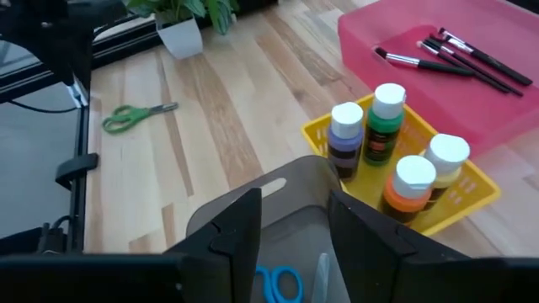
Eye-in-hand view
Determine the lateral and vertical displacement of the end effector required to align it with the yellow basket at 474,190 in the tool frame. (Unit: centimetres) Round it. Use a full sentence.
The gripper should go 17 cm to the right and 6 cm down.
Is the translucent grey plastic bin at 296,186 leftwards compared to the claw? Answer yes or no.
no
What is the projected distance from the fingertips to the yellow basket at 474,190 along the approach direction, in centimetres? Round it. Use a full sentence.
The yellow basket at 474,190 lies ahead of the gripper tips, along the gripper axis, by 12 cm.
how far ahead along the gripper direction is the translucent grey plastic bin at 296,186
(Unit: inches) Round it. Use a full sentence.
Counting only the direction the gripper points, the translucent grey plastic bin at 296,186 is ahead of the jaw tips by 6 in.
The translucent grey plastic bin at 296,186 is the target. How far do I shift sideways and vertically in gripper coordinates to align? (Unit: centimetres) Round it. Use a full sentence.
It's 2 cm to the right and 7 cm down in the gripper's frame.
